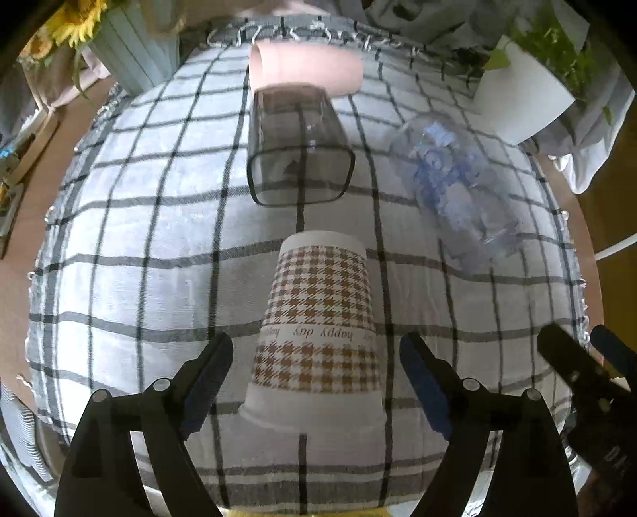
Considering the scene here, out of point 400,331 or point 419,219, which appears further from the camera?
point 419,219

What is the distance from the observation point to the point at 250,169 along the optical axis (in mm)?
130

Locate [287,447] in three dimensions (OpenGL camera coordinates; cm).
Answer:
(-1.9, -11.8, -13.1)

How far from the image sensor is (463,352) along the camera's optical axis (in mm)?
159

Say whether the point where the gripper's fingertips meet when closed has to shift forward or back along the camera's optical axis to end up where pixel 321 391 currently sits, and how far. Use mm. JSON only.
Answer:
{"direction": "back", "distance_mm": 45}

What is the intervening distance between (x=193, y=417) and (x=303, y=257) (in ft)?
0.276

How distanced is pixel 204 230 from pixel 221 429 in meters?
0.142

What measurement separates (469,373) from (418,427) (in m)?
0.059

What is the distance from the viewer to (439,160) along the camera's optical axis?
0.138m

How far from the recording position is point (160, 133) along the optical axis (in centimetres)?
18.8

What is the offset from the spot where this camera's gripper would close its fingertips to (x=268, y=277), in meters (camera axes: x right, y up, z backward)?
(-0.032, 0.030, -0.030)

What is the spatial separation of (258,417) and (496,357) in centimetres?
19.7

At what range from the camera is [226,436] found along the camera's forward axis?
0.421 feet

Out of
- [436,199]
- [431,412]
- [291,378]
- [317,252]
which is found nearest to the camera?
[431,412]

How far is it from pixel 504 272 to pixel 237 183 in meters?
0.253

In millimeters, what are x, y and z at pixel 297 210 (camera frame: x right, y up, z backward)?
(-13, 43, -176)

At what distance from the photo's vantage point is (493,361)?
159 mm

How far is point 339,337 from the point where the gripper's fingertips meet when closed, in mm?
35

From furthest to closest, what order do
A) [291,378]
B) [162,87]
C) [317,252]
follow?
1. [162,87]
2. [317,252]
3. [291,378]

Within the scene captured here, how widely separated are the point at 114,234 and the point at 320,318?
189 mm

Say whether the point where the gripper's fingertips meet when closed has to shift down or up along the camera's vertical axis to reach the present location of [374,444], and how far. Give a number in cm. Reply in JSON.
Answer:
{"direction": "down", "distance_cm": 8.7}

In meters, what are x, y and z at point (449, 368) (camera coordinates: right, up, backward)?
(0.050, -0.037, -0.076)

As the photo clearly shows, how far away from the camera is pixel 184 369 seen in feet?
0.252

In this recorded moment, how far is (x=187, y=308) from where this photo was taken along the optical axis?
149 mm

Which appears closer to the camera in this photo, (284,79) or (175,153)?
(284,79)

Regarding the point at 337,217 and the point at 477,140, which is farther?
the point at 477,140

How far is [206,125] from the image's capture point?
194 mm
